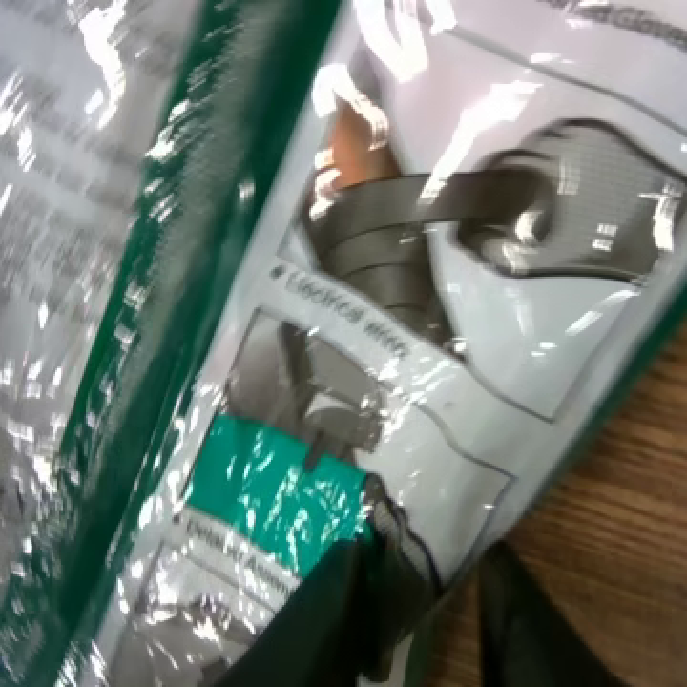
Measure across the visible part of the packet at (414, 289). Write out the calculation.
Actual size ≈ 6.1 cm
Opposite edges: (273, 190), (600, 420)
Size in the image = sqrt((600 - 273)^2 + (420 - 190)^2) = 400 px
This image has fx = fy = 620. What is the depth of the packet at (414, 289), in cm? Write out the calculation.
Distance = focal length * actual size / size in the image = 620 * 6.1 / 400 = 9.5 cm
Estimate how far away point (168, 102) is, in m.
0.103
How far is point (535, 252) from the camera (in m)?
0.087
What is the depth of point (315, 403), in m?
0.095
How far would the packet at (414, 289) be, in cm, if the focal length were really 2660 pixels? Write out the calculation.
Distance = focal length * actual size / size in the image = 2660 * 6.1 / 400 = 40.6 cm
